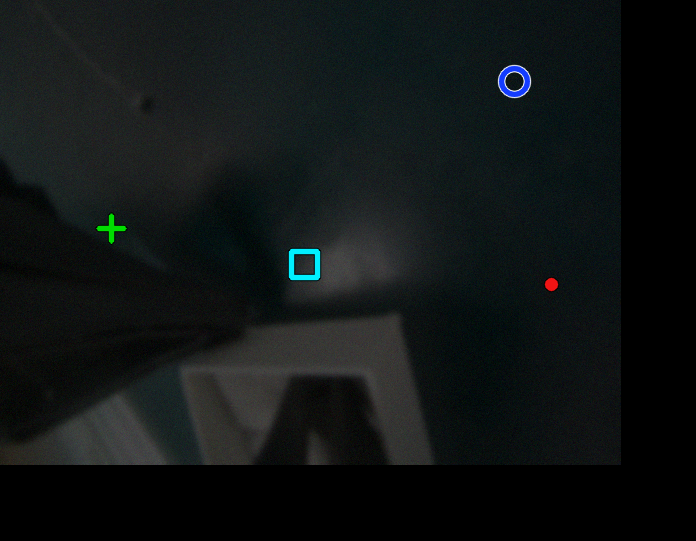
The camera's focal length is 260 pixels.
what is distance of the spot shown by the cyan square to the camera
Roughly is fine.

101 mm.

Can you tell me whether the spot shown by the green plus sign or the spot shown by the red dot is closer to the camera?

The spot shown by the red dot.

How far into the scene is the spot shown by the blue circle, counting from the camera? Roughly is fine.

64 mm.

